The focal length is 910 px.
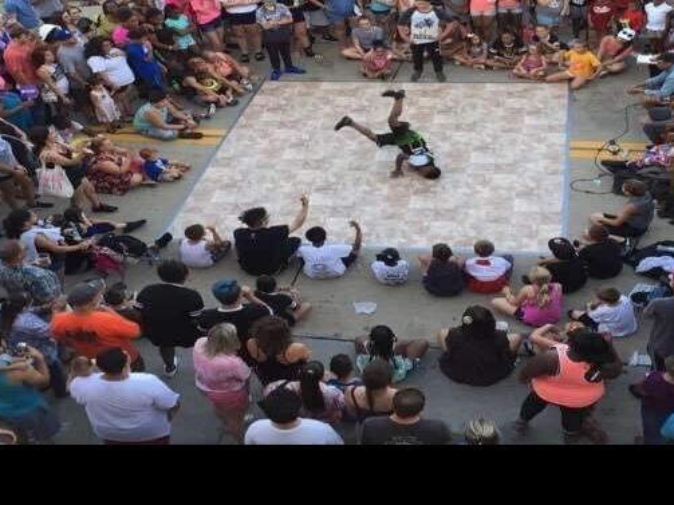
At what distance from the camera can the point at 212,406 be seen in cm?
720

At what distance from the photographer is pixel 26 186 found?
969 cm

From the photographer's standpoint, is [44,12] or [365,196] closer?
[365,196]

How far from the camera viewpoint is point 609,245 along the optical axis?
7.97 metres

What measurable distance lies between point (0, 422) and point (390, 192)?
195 inches

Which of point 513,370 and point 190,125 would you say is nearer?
point 513,370

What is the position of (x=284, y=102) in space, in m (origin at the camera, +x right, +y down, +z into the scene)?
(-0.71, -2.05, 12.36)

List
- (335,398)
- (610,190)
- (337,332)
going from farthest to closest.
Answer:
(610,190) > (337,332) > (335,398)

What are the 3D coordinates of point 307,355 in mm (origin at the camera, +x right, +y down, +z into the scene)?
(-216, 756, 6635)

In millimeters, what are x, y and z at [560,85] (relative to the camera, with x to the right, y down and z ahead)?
(3030, -2268, 12240)

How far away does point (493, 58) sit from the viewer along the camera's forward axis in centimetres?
1288

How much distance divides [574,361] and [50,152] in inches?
234

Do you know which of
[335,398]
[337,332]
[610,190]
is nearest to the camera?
[335,398]

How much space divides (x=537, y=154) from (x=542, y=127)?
74 cm

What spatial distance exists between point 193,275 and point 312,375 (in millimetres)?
2986

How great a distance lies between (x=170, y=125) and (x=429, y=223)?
3.94 m

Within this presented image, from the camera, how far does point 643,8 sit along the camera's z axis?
12.6 meters

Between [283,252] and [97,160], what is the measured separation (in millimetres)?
2969

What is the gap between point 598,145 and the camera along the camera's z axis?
10.7m

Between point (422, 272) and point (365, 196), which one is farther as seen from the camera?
point (365, 196)

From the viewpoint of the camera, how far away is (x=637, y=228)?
27.4ft

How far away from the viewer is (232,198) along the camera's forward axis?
10.3 metres

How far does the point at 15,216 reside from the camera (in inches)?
311
